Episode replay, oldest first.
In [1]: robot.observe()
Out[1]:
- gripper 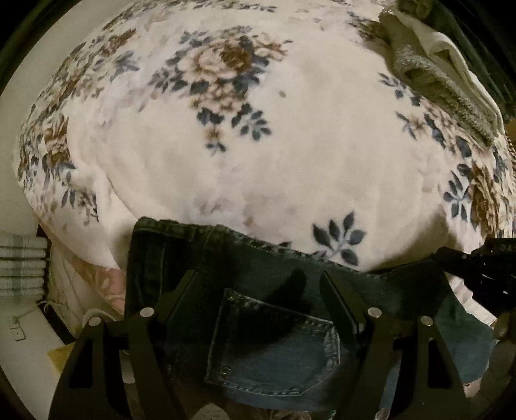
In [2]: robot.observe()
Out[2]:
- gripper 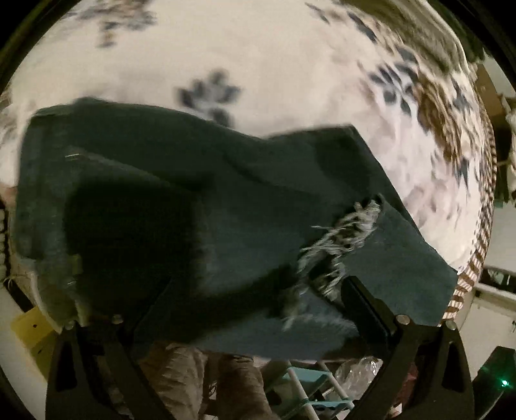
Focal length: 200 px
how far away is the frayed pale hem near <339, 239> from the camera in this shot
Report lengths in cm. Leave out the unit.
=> 14.6
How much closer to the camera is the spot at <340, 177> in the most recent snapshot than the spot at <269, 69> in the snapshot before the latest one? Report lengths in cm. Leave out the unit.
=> 3.6
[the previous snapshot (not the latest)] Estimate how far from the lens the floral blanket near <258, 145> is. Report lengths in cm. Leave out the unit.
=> 17.0
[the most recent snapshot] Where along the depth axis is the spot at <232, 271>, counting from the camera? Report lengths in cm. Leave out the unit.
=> 13.4
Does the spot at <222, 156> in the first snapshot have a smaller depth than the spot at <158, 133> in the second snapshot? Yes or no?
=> No
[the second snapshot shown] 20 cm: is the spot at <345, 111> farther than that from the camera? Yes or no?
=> No
